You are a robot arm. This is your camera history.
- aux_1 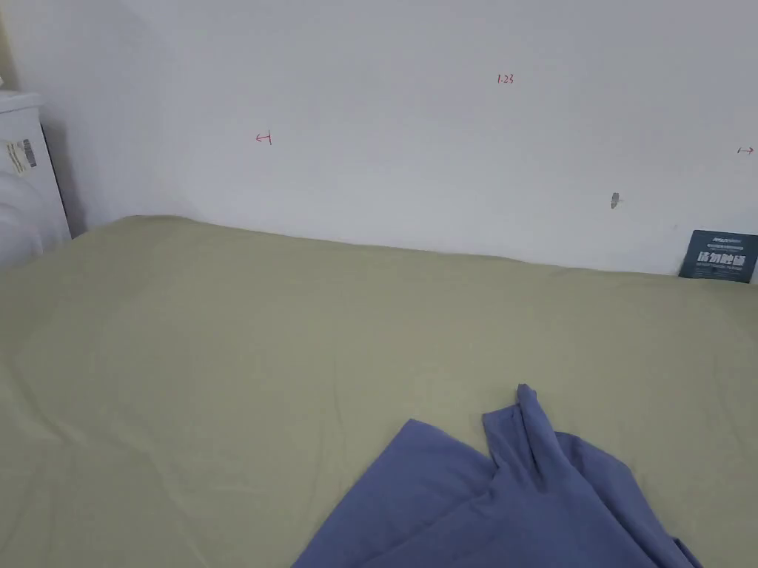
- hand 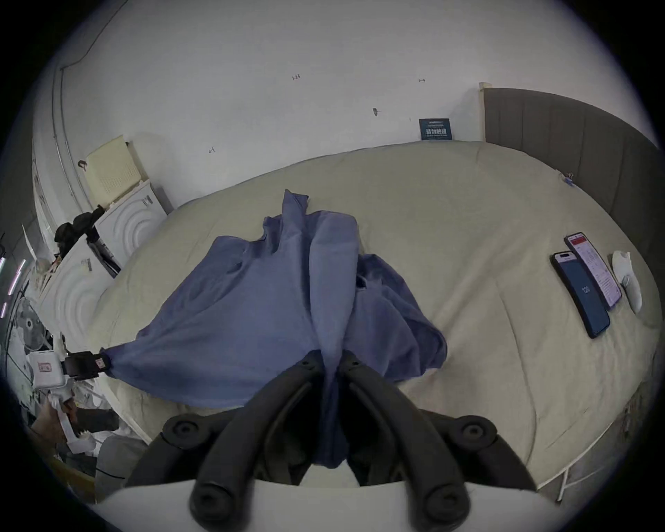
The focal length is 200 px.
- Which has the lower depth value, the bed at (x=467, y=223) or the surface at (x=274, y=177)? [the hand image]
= bed at (x=467, y=223)
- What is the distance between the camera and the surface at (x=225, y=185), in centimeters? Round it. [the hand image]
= 109
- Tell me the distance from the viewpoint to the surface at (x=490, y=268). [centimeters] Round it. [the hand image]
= 20
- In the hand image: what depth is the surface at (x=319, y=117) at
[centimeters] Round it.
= 81
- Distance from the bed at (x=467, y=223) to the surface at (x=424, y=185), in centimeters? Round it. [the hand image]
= 17
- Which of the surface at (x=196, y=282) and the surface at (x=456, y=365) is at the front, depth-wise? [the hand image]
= surface at (x=456, y=365)
